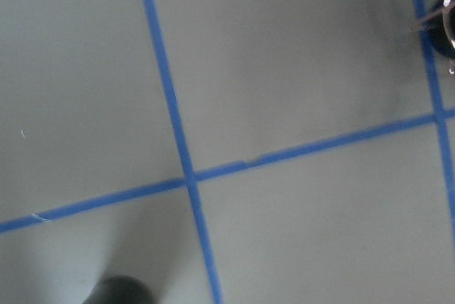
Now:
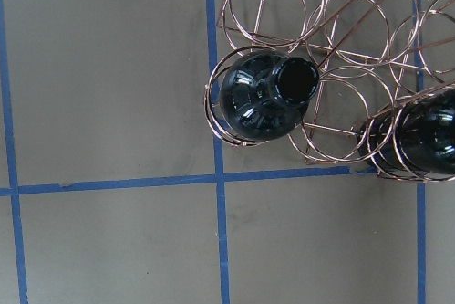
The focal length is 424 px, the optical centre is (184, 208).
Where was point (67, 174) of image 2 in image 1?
[251, 146]
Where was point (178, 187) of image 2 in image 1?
[389, 137]
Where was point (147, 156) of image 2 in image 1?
[346, 106]
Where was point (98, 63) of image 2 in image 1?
[270, 1]
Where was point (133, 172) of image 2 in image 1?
[331, 128]
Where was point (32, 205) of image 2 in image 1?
[213, 192]
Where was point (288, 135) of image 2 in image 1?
out of view
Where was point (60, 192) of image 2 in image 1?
[246, 169]
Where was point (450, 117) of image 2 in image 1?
out of view
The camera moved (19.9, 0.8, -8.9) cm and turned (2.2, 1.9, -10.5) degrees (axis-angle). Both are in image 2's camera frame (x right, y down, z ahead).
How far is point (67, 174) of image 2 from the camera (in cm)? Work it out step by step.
Match in image 1: (251, 146)
Lens distortion: small
Corrected for the turn = (251, 146) rotated by (-2.2, -1.9, 10.5) degrees = (245, 175)
Shift in x = 245 - 67 = 178 px
Pixels from centre = 245 - 184 = 61 px
Depth = (focal length × move right - pixels from centre × move ahead) / shift = (424 × 19.9 - 61 × (-8.9)) / 178 = (8437.6 - (-542.9)) / 178 = 8980.5 / 178 = 50.5 cm
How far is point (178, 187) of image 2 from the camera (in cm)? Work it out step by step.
Match in image 1: (389, 137)
Lens distortion: small
Corrected for the turn = (389, 137) rotated by (-2.2, -1.9, 10.5) degrees = (379, 191)
Shift in x = 379 - 178 = 201 px
Pixels from centre = 379 - 184 = 195 px
Depth = (focal length × move right - pixels from centre × move ahead) / shift = (424 × 19.9 - 195 × (-8.9)) / 201 = (8437.6 - (-1735.5)) / 201 = 10173.1 / 201 = 50.6 cm
